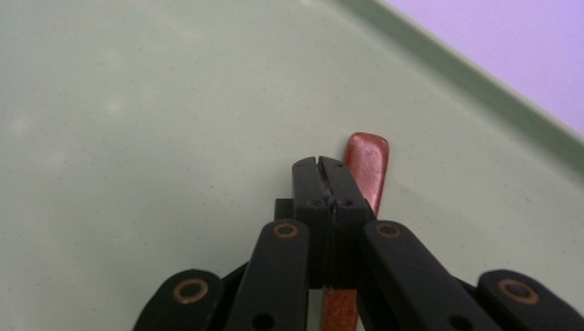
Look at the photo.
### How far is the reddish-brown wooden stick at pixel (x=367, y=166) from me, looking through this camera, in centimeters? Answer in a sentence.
Relative to the camera, the reddish-brown wooden stick at pixel (x=367, y=166) sits at a depth of 10.3 centimeters.

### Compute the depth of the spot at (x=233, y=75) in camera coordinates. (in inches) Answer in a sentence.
The distance from the camera to the spot at (x=233, y=75) is 5.1 inches.

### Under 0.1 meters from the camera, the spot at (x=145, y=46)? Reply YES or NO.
NO.

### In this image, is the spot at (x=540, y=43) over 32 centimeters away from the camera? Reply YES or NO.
NO.

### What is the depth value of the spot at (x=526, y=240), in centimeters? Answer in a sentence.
The range from the camera to the spot at (x=526, y=240) is 10.4 centimeters.

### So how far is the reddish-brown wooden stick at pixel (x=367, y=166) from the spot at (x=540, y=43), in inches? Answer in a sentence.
Measured in 3D, the distance from the reddish-brown wooden stick at pixel (x=367, y=166) to the spot at (x=540, y=43) is 4.0 inches.

